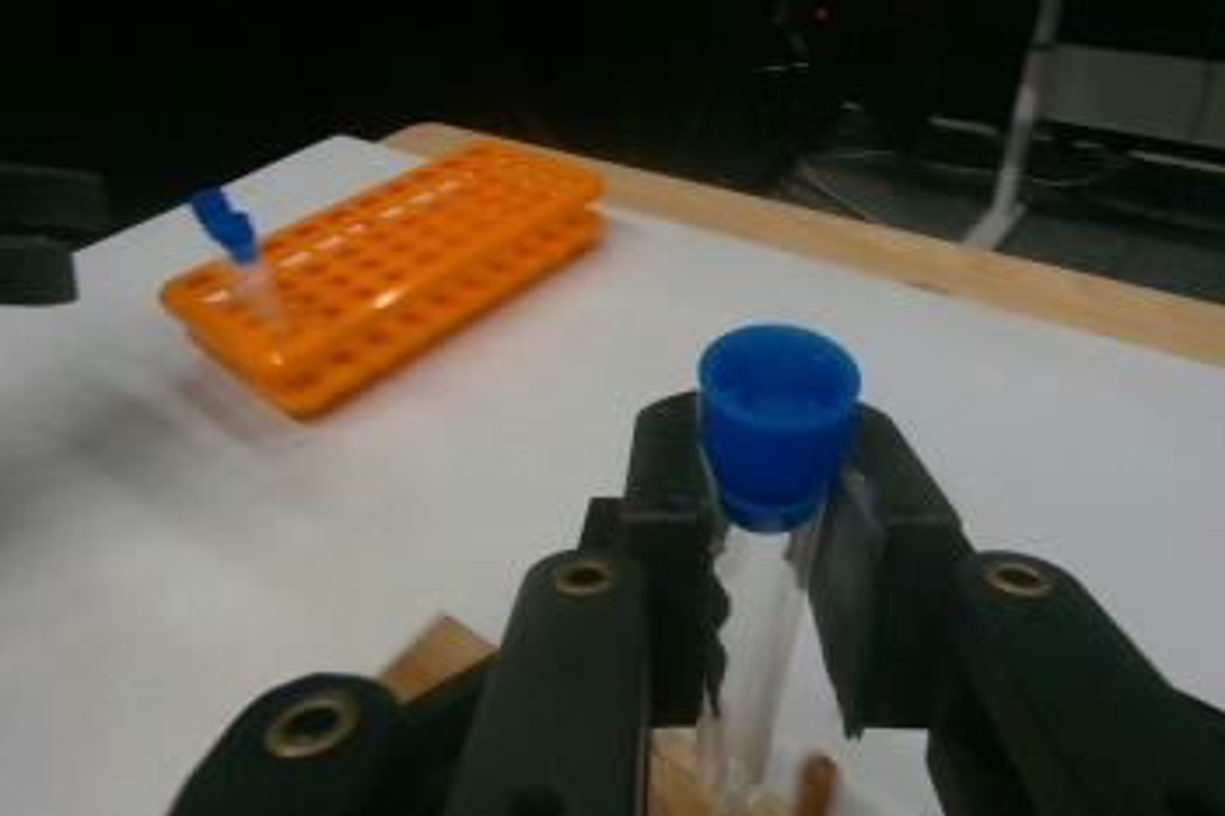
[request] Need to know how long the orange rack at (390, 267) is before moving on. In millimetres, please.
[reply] Around 243 millimetres long.
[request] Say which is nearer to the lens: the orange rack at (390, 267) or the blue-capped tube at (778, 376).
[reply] The blue-capped tube is closest.
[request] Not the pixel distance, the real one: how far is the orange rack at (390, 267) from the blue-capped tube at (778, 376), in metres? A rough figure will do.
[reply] Somewhere around 0.38 metres.
